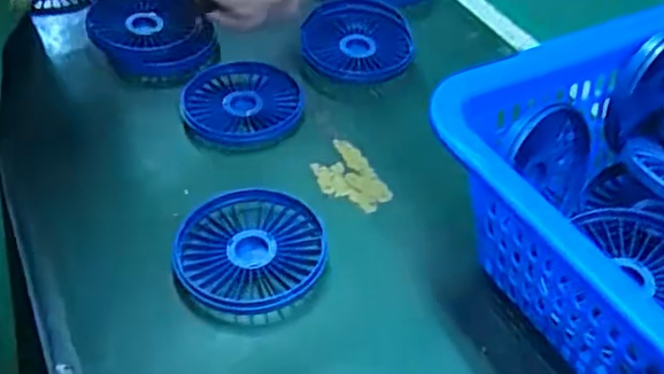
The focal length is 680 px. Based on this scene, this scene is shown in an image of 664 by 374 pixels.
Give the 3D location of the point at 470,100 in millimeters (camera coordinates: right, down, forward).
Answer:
(72, -45, 351)

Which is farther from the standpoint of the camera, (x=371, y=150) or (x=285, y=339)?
(x=371, y=150)

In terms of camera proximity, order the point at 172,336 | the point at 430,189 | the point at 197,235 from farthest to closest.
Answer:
the point at 430,189 → the point at 197,235 → the point at 172,336

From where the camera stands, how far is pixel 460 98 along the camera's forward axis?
0.348 metres

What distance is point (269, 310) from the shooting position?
372 millimetres

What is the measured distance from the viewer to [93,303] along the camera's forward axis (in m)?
0.389

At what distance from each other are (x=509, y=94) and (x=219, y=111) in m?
0.220

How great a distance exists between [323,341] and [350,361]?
1.9 cm

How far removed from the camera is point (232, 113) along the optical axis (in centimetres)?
49.6

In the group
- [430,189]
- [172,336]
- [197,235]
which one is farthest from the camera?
[430,189]

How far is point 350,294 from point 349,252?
3.0cm

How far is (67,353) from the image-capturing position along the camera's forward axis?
0.362 meters

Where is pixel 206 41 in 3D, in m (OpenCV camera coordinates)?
(-0.103, -0.119, 0.552)

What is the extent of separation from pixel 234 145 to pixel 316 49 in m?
0.108

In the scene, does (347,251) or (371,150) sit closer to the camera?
(347,251)

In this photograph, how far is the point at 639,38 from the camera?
398 mm

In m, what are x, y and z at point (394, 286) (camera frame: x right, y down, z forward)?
(0.037, 0.059, 0.402)

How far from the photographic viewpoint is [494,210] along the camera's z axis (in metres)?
0.348

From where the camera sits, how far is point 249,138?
0.474 meters

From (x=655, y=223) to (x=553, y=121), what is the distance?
8.1 cm

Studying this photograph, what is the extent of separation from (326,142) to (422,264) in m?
0.123

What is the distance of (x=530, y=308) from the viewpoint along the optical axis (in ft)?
1.211
